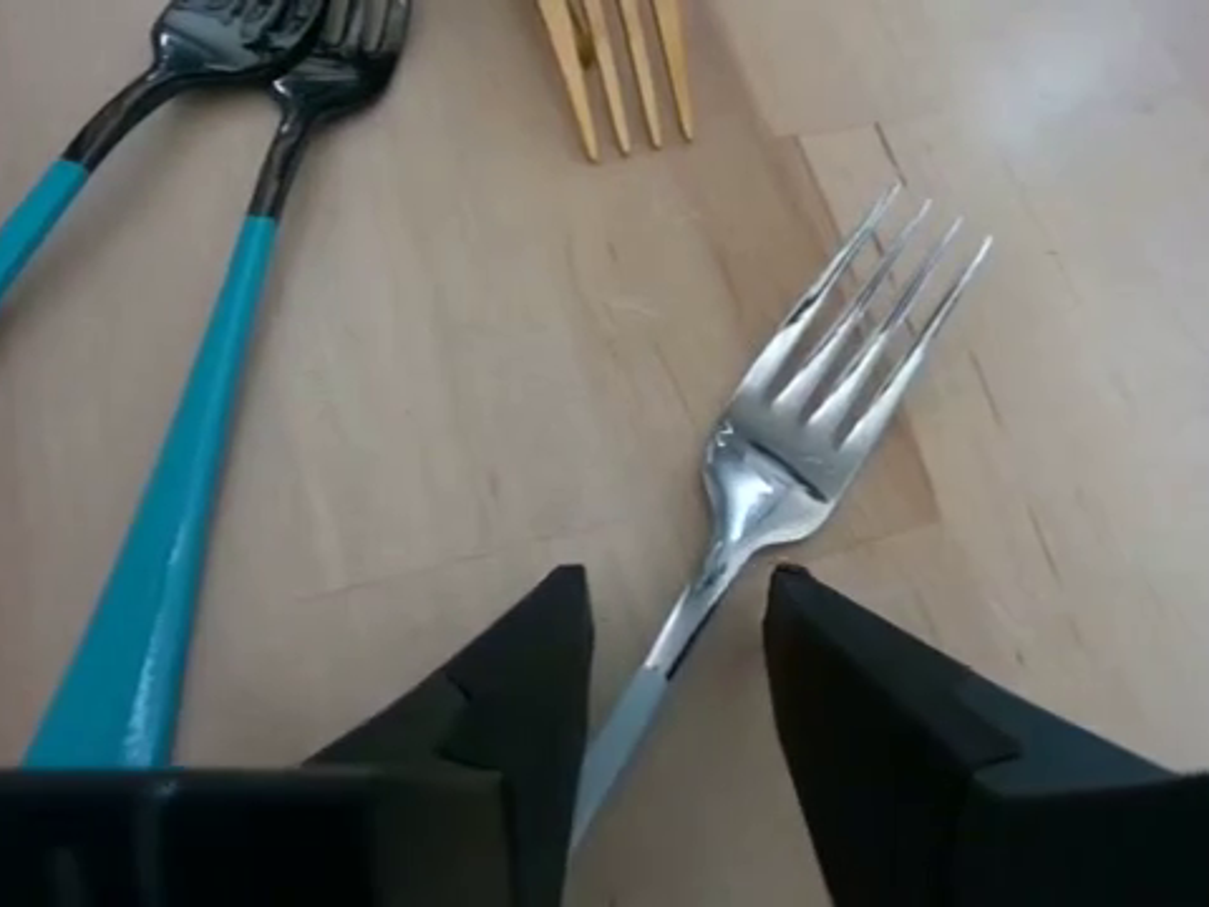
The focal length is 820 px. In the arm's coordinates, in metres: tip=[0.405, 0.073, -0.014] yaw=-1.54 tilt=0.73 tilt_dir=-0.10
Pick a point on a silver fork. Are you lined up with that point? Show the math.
Silver fork: pixel (799, 432)
Where the gripper would land if it went straight down: (684, 600)
Gap right in the picture ~ 0.018 m
Gap up in the picture ~ 0.024 m
Picture right, in the arm's axes = (cos(yaw), sin(yaw)) = (cos(-1.54), sin(-1.54)) = (0.031, -1.000)
Picture up, in the arm's axes = (-sin(yaw), cos(yaw)) = (1.000, 0.031)
Move = gap right * picture right + gap up * picture up = 0.018 * (0.031, -1.000) + 0.024 * (1.000, 0.031) = (0.025, -0.017) m
Target = tip + move = (0.405, 0.073) + (0.025, -0.017) = (0.430, 0.056) m
Distance to move = sqrt(0.025**2 + (-0.017)**2) = 0.030 m
Lined up (within 0.02 m)? 0.030 >= 0.02, so no
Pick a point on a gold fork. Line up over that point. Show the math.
Gold fork: pixel (593, 41)
Where the gripper would land if it went straight down: (684, 600)
Gap right in the picture ~ -0.014 m
Gap up in the picture ~ 0.089 m
Picture right, in the arm's axes = (cos(yaw), sin(yaw)) = (cos(-1.54), sin(-1.54)) = (0.031, -1.000)
Picture up, in the arm's axes = (-sin(yaw), cos(yaw)) = (1.000, 0.031)
Move = gap right * picture right + gap up * picture up = -0.014 * (0.031, -1.000) + 0.089 * (1.000, 0.031) = (0.089, 0.017) m
Target = tip + move = (0.405, 0.073) + (0.089, 0.017) = (0.494, 0.090) m
Distance to move = sqrt(0.089**2 + 0.017**2) = 0.091 m
Lined up already (within 0.02 m)? 0.091 >= 0.02, so no
